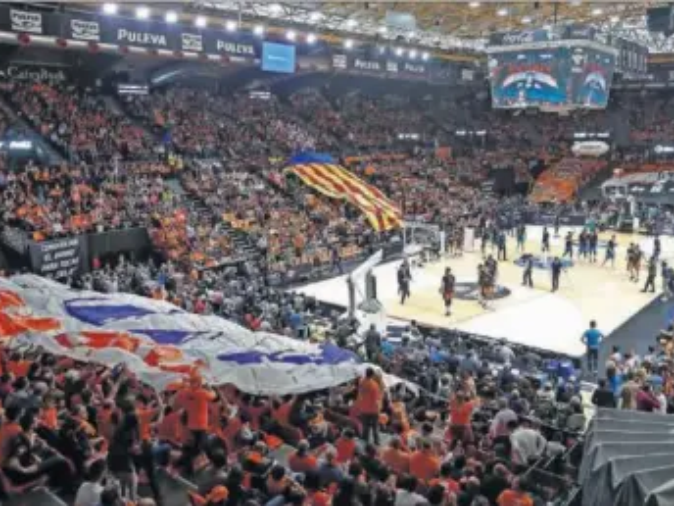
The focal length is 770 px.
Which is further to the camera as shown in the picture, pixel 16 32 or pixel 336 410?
pixel 16 32

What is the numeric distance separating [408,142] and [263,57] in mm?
18179

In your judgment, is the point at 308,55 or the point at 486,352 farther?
the point at 308,55

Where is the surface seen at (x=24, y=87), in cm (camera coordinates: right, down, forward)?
(-1244, -661, 3141)

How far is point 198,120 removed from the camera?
3698cm

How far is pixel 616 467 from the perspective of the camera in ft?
25.6

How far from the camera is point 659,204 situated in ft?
140

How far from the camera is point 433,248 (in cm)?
3085

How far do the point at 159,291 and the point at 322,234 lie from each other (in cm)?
1235

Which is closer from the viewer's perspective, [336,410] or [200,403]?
[200,403]

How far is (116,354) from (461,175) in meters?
39.1

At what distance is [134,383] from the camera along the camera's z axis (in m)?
10.4

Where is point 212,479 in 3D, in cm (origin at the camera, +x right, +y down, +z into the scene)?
(-114, 208, 716)

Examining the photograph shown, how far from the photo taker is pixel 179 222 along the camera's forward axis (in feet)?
83.7

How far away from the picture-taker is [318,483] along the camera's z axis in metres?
7.50

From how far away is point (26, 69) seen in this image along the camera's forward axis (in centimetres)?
3252

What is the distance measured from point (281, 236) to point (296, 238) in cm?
66

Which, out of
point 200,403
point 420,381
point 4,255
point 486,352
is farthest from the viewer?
point 4,255

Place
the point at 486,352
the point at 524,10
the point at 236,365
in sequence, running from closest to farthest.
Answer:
1. the point at 236,365
2. the point at 486,352
3. the point at 524,10

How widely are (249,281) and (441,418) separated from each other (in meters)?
11.9

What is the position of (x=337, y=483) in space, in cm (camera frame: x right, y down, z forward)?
(1, 217, 729)

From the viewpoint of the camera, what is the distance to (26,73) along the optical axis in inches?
1278

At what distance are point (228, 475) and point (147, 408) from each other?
253 cm
